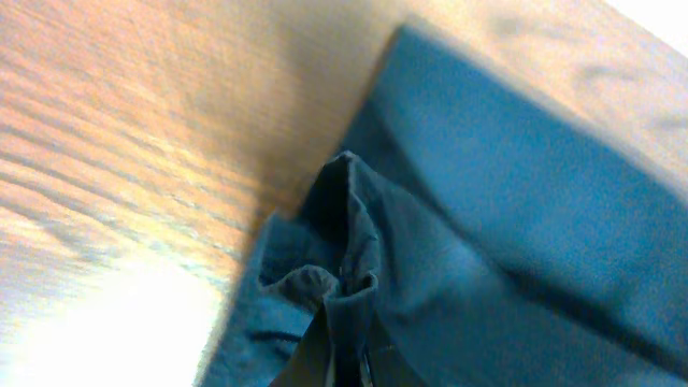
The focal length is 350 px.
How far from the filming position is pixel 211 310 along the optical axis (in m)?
0.191

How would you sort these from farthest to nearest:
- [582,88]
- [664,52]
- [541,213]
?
[664,52] > [582,88] > [541,213]

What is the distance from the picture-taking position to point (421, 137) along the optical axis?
245 millimetres

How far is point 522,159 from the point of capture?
0.273m

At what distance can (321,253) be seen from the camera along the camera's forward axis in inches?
8.20

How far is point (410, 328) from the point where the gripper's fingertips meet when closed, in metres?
0.154

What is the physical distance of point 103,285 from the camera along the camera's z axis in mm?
176

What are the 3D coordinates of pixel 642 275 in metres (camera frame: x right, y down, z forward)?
(0.255, 0.071, 0.298)

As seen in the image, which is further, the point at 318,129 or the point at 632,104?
the point at 632,104

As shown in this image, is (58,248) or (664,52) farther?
(664,52)

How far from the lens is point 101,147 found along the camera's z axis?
0.594ft

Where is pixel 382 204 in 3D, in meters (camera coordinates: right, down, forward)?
(0.023, 0.007, 0.231)

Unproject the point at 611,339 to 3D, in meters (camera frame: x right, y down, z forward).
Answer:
(0.216, 0.119, 0.282)

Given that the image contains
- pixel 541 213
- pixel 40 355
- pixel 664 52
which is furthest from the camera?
pixel 664 52

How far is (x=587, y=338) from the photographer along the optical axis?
10.87 inches

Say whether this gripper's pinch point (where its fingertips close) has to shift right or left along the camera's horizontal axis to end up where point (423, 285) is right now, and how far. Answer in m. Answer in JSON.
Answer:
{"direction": "right", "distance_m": 0.053}

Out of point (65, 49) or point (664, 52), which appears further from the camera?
point (664, 52)

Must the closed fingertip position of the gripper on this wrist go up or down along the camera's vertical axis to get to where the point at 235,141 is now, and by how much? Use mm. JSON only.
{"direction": "up", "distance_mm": 64}

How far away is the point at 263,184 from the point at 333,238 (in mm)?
53

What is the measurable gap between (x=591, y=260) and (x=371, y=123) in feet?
0.707

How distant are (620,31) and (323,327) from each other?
408mm

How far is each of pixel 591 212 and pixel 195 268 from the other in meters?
0.307

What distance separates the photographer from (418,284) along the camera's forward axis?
236 mm

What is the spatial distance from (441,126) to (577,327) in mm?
195

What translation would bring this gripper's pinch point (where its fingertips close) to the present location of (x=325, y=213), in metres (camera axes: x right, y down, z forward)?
(-0.012, -0.022, 0.119)

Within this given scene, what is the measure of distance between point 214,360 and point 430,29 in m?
0.260

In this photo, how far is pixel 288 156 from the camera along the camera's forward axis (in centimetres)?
21.3
